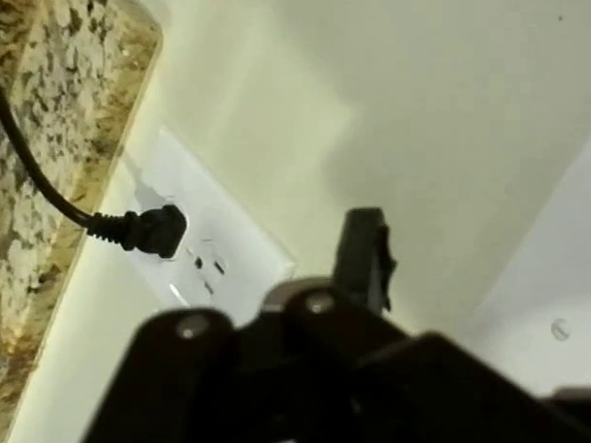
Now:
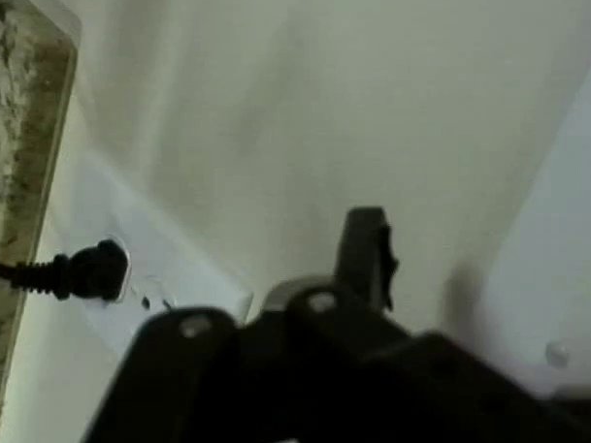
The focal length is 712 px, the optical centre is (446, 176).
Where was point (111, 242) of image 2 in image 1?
[173, 207]
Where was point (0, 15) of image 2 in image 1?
[102, 0]
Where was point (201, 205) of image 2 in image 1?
[261, 182]
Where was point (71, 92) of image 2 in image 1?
[153, 73]
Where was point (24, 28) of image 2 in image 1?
[123, 14]
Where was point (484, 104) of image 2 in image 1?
[522, 118]
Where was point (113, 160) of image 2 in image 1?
[184, 136]
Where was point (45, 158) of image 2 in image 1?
[121, 128]
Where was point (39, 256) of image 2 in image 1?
[101, 215]
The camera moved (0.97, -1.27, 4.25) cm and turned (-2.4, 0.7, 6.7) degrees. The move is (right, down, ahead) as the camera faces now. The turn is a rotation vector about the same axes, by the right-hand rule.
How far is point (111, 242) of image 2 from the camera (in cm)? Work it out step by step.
Same point in image 1: (173, 207)
Lens distortion: small
With the camera's turn undone = (173, 207) rotated by (2.4, -0.7, -6.7) degrees = (167, 210)
Disparity in x = 167 - 111 = 56 px
Pixels from centre = 167 - 446 = -279 px
Depth = (focal length × move right - pixels from centre × move ahead) / disparity = (712 × 0.97 - (-279) × 4.25) / 56 = (690.64 - (-1185.75)) / 56 = 1876.39 / 56 = 33.5 cm
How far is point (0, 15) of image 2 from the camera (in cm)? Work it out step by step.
Same point in image 1: (102, 0)
Lens distortion: small
With the camera's turn undone = (102, 0) rotated by (2.4, -0.7, -6.7) degrees = (67, 10)
Disparity in x = 67 - 0 = 67 px
Pixels from centre = 67 - 446 = -379 px
Depth = (focal length × move right - pixels from centre × move ahead) / disparity = (712 × 0.97 - (-379) × 4.25) / 67 = (690.64 - (-1610.75)) / 67 = 2301.39 / 67 = 34.3 cm
